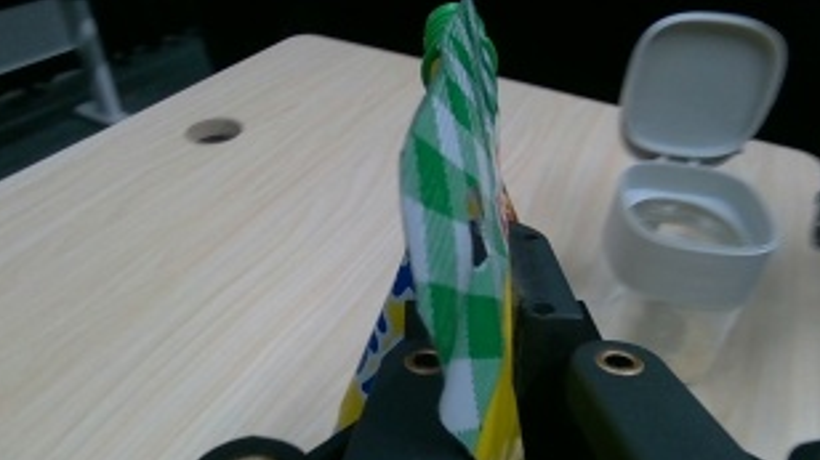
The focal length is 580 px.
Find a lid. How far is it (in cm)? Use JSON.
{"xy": [704, 75], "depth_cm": 30.3}
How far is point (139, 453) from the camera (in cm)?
28.1
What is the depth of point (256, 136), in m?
0.522
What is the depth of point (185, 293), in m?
0.366
